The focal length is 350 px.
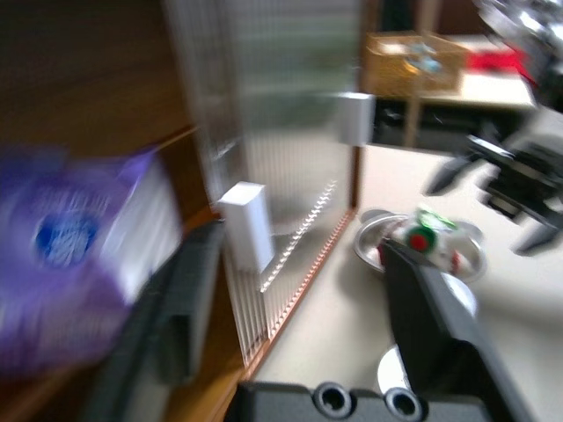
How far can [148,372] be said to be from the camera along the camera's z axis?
68 mm

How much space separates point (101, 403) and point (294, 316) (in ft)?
1.107

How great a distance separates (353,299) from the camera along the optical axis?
0.397m

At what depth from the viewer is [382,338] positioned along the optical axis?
35.2cm

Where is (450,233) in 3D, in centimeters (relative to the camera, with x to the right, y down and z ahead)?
(20.0, 2.5, 40.8)

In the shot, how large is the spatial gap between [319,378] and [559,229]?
24.2 cm

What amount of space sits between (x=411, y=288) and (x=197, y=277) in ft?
0.180

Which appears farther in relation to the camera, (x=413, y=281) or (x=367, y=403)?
(x=413, y=281)

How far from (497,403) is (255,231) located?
0.159m

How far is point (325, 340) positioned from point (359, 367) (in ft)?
0.140

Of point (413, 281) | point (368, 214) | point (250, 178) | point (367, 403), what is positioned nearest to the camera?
point (367, 403)

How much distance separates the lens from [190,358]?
84 millimetres

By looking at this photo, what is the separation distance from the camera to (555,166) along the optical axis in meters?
0.289

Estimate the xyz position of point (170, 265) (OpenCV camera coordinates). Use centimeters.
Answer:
(-2.8, 1.4, 8.7)

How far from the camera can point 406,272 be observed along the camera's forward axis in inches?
3.70

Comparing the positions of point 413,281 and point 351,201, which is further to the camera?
point 351,201

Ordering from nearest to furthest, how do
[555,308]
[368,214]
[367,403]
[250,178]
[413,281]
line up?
[367,403]
[413,281]
[250,178]
[555,308]
[368,214]

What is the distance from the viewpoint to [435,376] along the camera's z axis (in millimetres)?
82

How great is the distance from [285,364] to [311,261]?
0.374 feet

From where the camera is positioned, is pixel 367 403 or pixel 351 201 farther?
pixel 351 201

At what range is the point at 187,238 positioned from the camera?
0.331 feet

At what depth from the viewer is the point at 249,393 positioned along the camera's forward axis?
0.060 metres

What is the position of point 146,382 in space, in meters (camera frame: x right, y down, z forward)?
(-0.026, 0.034, 0.067)
